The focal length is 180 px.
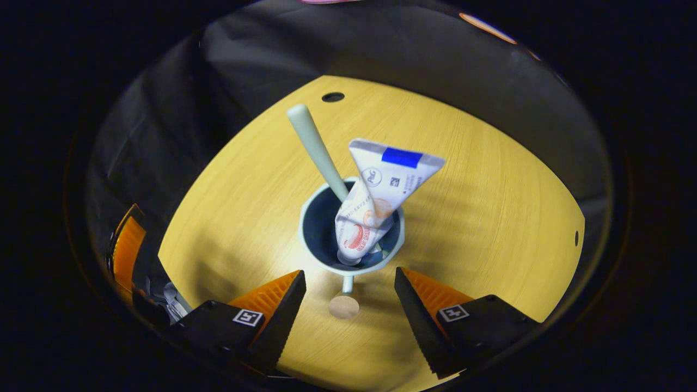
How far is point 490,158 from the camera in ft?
0.892

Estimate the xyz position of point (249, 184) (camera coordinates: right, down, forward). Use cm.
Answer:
(-19.4, -3.6, 30.0)

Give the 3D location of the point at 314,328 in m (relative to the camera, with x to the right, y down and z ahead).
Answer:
(-0.052, 0.220, 0.193)

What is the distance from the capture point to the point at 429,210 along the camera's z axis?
24.9cm

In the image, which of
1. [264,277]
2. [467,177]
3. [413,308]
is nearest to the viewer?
[413,308]

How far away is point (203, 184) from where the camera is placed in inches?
12.78

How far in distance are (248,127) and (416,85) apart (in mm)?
442

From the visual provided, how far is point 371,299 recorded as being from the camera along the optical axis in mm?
208

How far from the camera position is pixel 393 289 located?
209 mm

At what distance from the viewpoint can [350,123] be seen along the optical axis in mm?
336

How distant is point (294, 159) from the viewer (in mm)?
311

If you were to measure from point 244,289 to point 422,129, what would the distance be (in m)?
0.487

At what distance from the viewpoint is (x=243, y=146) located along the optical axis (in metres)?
0.346

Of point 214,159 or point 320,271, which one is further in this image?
point 214,159

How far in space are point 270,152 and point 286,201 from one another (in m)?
0.138

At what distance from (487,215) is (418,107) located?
1.034ft

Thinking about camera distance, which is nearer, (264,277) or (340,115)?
(264,277)

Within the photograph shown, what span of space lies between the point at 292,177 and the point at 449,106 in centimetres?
43.8

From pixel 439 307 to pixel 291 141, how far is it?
1.236 ft

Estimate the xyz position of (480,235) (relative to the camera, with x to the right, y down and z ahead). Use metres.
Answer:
(0.215, 0.065, 0.220)

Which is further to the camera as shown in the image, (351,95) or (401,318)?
(351,95)

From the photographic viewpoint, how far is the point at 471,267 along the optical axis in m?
0.203

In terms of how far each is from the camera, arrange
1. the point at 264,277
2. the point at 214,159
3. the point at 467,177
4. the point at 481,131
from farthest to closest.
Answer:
the point at 214,159 > the point at 481,131 > the point at 467,177 > the point at 264,277
